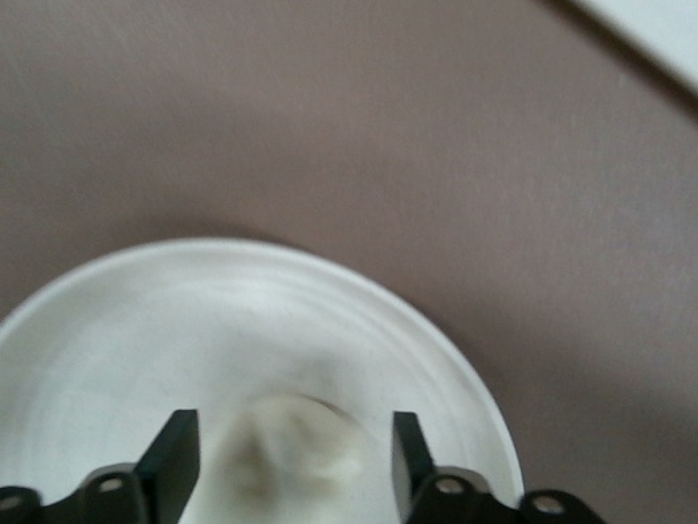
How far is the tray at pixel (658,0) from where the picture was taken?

165 millimeters

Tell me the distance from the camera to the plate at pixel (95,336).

176 millimeters

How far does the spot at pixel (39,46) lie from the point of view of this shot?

169 millimeters

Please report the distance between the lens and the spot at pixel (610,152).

175 millimeters

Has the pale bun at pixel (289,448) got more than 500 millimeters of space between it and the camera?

no

